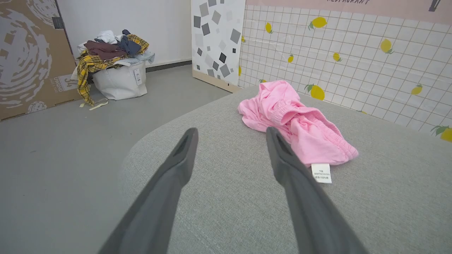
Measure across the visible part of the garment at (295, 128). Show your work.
Real size ~ 17.1 cm
Opposite edges: (257, 95), (336, 164)
Apparent size = sqrt((336 - 257)**2 + (164 - 95)**2) = 105 px
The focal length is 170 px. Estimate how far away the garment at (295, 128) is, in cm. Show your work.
Distance = focal length * real size / apparent size = 170 * 17.1 / 105 = 27.7 cm
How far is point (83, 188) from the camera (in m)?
0.637
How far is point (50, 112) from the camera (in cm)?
105.5
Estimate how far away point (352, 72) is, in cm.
79.6
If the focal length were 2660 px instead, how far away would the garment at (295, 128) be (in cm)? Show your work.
Distance = focal length * real size / apparent size = 2660 * 17.1 / 105 = 433.2 cm
